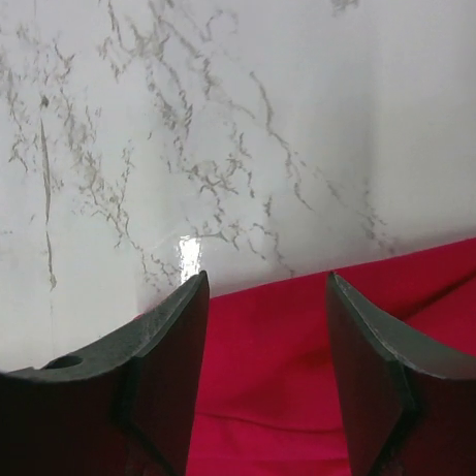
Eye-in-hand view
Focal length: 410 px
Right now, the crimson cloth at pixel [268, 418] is 79 mm from the gripper tips.
